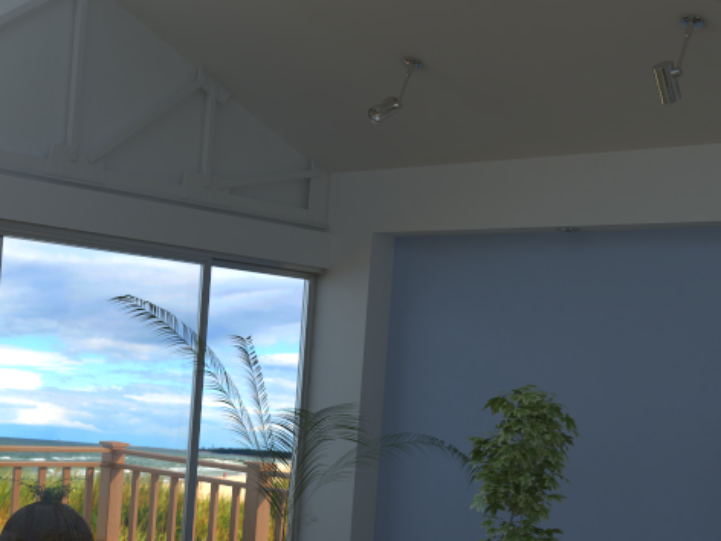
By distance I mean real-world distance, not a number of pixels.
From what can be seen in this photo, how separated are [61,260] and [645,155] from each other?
9.23 ft

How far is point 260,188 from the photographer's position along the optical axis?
24.8 feet

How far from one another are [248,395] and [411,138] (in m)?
1.66

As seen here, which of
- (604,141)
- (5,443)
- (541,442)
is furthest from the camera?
(604,141)

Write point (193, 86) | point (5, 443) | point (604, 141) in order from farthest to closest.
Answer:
point (193, 86)
point (604, 141)
point (5, 443)

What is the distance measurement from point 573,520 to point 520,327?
1033 mm

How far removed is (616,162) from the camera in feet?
21.9

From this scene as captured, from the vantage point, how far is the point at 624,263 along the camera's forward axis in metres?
6.81

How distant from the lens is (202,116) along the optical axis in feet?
23.7

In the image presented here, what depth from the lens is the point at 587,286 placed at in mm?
6929

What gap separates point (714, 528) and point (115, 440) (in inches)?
114

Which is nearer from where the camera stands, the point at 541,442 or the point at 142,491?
the point at 541,442

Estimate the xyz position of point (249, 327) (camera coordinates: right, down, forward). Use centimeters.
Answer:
(-62, 32, 751)

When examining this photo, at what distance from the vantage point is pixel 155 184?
6903 mm

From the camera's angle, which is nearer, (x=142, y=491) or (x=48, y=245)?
(x=48, y=245)

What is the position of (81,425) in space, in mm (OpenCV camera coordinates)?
(-1374, 762, 6565)

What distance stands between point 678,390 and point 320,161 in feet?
8.02

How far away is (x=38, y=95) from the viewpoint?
6.43 meters

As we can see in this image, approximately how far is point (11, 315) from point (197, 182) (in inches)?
52.9

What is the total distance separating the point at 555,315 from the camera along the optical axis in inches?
277

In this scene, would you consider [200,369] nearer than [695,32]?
No

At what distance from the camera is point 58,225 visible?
639 cm

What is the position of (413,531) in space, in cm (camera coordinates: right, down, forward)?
(29, 144, 747)
